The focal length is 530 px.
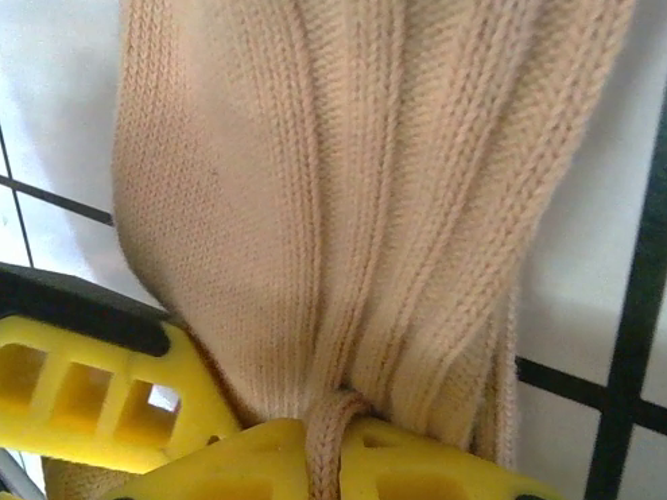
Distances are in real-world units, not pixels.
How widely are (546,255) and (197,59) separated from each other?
0.186ft

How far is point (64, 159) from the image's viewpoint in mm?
154

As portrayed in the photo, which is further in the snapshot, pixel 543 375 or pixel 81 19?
pixel 81 19

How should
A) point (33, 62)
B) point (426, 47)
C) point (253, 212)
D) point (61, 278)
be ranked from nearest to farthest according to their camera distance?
point (426, 47), point (253, 212), point (61, 278), point (33, 62)

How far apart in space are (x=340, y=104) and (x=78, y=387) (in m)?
0.07

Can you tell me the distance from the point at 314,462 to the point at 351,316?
2.1 cm

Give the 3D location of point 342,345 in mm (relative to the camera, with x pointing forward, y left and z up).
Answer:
(82, -1, -15)

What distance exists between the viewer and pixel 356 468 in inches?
2.75

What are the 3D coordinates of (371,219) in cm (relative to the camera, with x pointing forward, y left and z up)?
(7.1, -0.5, 0.4)

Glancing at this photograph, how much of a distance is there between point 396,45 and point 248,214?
1.36 inches

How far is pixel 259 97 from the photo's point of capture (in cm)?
7.1

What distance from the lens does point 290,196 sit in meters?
0.07

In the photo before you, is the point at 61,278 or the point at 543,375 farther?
the point at 61,278

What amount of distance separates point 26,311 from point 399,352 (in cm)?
5.8

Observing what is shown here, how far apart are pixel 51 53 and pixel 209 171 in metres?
0.09

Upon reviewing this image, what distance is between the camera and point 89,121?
13.7cm

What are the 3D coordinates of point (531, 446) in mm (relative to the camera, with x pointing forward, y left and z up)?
(81, -30, -30)

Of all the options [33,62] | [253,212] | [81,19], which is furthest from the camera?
[33,62]

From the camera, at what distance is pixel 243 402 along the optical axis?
98 millimetres

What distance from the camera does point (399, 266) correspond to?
7.2cm

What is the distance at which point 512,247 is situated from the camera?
0.07 meters

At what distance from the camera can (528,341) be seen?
0.250 feet

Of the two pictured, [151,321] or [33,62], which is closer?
[151,321]
